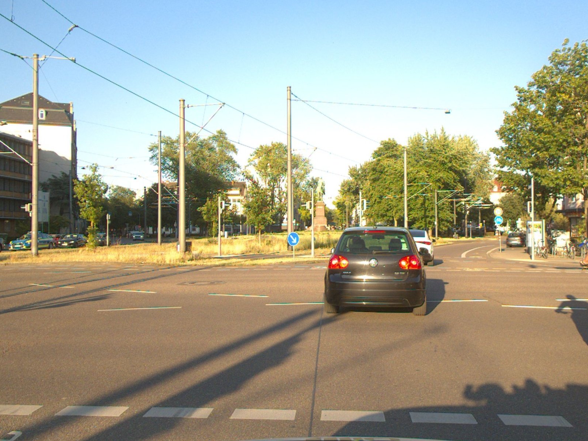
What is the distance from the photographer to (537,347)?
7.27 m

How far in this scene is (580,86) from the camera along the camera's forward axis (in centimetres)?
3811

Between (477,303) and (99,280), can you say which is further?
(99,280)

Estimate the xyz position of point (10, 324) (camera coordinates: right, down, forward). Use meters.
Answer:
(-4.53, 1.58, 9.70)

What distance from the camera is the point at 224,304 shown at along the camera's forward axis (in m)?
11.7

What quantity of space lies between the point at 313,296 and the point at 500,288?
15.5 ft

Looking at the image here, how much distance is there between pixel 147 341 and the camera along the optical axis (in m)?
7.89

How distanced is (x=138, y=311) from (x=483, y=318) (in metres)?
5.98

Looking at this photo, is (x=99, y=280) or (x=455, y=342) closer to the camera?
(x=455, y=342)

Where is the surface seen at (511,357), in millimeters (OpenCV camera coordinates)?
(2548, 1527, 6858)

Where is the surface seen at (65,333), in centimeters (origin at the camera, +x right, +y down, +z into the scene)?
(-327, 155, 869)

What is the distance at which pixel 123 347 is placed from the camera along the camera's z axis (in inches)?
295

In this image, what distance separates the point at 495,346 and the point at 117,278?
1386cm

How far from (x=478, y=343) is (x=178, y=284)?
33.0 ft

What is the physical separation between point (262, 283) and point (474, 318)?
7.48 metres

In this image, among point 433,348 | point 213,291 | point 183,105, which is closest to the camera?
point 433,348

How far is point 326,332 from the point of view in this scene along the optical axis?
8.46m

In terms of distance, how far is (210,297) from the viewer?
12.9 meters

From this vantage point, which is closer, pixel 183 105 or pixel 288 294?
pixel 288 294

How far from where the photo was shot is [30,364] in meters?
6.60

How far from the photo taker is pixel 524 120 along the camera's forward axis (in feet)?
162

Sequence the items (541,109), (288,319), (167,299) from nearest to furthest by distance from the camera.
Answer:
(288,319) < (167,299) < (541,109)

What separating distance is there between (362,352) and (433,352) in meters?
0.85
